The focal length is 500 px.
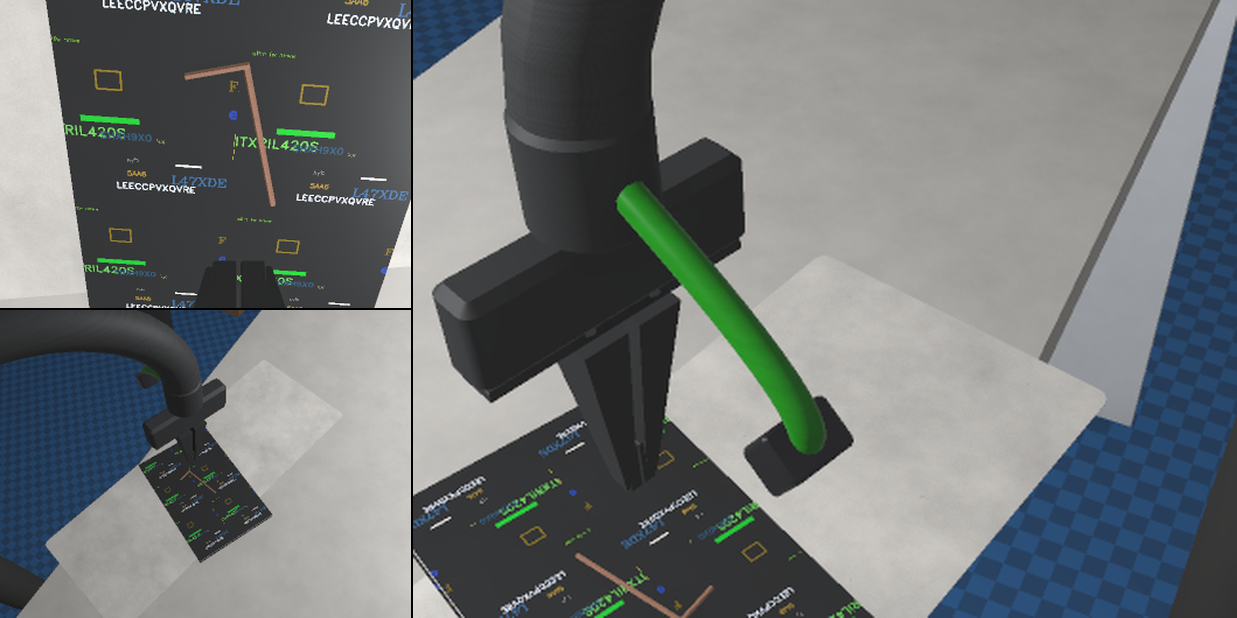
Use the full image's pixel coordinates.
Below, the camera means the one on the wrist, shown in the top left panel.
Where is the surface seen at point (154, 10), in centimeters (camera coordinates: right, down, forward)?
(-2.0, -5.5, 19.9)

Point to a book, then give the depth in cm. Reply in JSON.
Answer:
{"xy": [323, 75], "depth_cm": 20.8}

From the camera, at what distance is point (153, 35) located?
0.205 meters

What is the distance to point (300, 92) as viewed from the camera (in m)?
0.213

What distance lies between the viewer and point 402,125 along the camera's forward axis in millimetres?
218

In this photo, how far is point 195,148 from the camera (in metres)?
0.232

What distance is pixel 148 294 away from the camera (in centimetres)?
28.7

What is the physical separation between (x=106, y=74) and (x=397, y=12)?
11.9 centimetres

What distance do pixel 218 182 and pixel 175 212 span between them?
29mm

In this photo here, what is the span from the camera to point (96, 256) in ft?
0.895

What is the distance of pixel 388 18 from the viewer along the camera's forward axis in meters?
0.194

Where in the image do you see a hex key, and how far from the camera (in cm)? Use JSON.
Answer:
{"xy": [253, 112], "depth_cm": 21.7}

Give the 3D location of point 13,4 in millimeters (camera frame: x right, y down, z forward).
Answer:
(-79, -62, 215)

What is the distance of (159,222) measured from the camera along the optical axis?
257 millimetres
